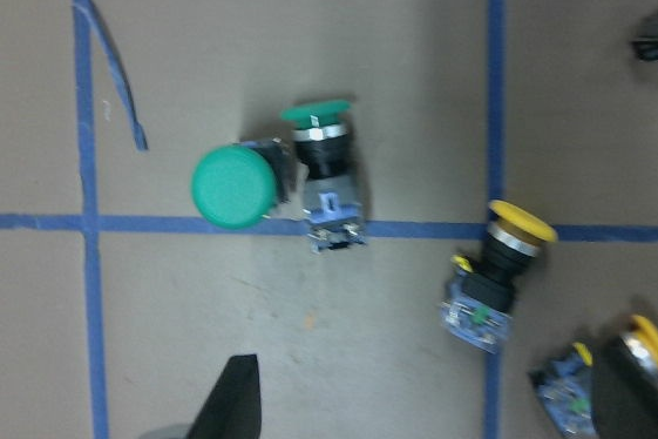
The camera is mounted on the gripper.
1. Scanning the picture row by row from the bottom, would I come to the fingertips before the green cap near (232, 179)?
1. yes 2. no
1.
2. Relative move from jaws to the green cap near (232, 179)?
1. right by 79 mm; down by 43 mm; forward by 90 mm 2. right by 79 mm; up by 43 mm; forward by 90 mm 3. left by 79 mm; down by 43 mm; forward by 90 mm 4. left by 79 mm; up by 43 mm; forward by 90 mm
4.
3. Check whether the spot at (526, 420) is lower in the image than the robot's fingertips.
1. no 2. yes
2.
